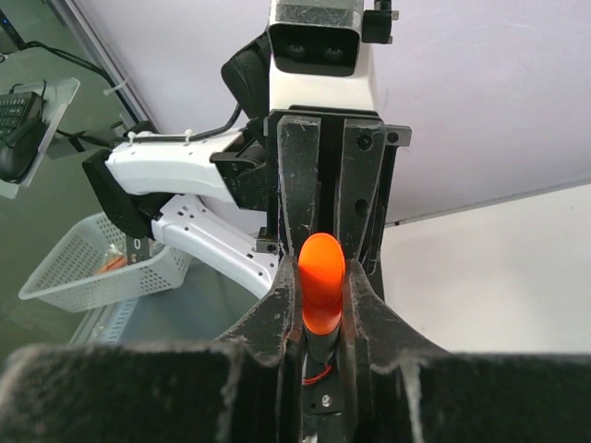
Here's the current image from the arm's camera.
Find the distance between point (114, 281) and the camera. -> Looks like 772 mm.
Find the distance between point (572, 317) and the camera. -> Looks like 443 mm.
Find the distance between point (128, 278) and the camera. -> Looks like 765 mm.
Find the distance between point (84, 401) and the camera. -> Looks like 33 mm.
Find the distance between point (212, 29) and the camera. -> Looks like 628 mm.
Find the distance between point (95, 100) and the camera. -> Looks like 726 mm.
